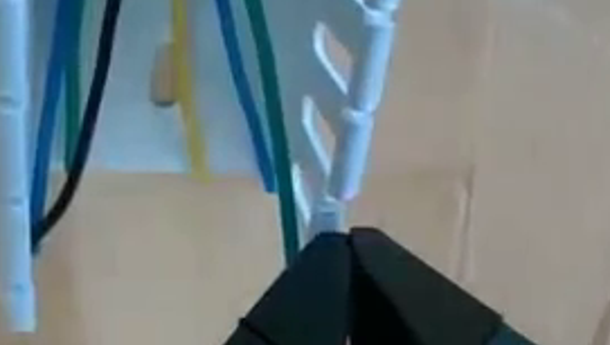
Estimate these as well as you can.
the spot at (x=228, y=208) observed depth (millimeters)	165
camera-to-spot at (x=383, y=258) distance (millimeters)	93
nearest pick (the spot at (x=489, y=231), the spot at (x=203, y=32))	spot at (x=203, y=32)
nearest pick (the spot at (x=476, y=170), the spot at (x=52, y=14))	spot at (x=52, y=14)
